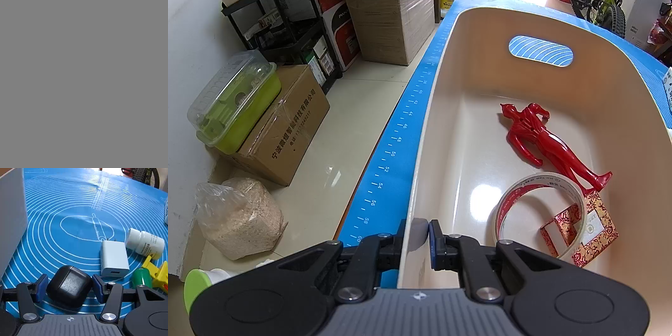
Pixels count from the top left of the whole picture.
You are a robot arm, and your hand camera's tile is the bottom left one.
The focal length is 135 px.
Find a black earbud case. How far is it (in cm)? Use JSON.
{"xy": [69, 287], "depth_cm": 11.8}
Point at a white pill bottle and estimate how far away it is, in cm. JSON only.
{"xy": [145, 244], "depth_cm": 16.9}
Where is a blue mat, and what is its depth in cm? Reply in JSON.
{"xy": [71, 196], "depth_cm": 29.4}
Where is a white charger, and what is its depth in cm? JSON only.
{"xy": [114, 259], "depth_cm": 16.0}
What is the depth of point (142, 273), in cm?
14.8
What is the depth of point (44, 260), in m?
0.183
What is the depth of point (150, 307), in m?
0.057
